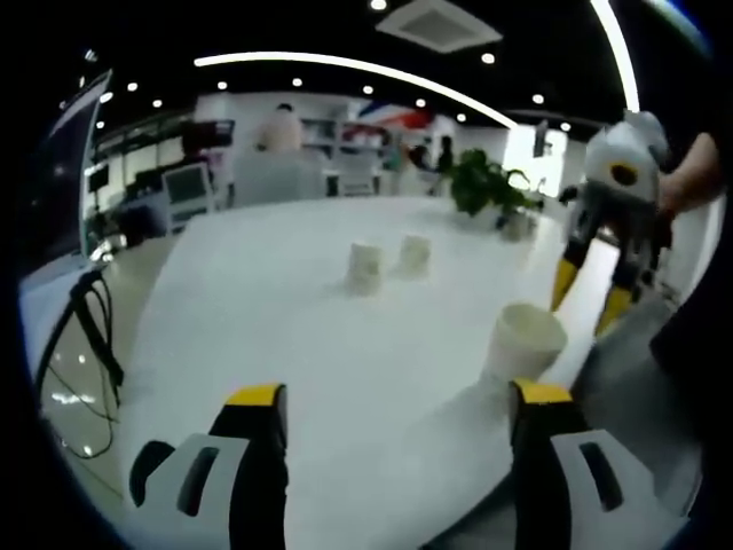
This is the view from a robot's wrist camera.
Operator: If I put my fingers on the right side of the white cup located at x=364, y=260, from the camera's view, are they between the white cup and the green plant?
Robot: yes
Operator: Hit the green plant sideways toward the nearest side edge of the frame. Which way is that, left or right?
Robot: right
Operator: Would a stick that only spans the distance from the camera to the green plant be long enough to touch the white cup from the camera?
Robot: yes
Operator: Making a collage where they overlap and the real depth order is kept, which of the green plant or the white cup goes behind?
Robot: the green plant
